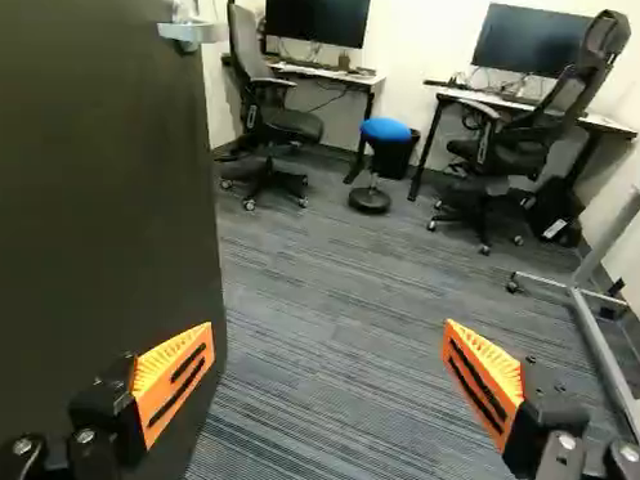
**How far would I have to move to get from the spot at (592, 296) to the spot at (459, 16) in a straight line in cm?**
I get 209 centimeters.

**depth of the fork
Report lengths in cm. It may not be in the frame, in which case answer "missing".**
missing

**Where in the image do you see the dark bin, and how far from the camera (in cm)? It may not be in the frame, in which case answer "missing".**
(398, 160), 269 centimeters

